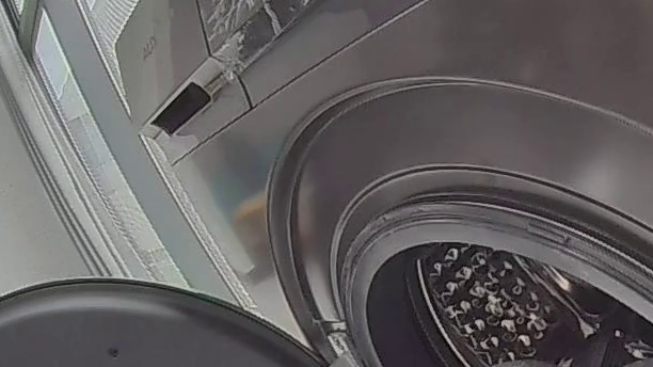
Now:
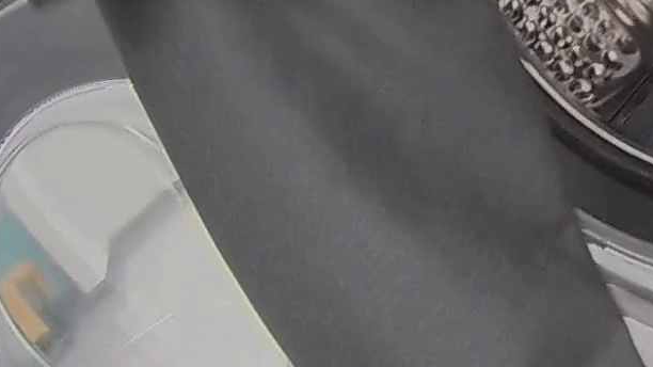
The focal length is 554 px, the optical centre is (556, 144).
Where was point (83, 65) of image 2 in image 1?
out of view
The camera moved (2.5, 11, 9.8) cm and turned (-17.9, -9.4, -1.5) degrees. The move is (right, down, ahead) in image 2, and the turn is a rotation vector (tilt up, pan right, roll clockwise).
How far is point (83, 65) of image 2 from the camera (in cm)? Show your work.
Same point in image 1: out of view, so can't triangulate
Depth by eye ≈ 30.7 cm
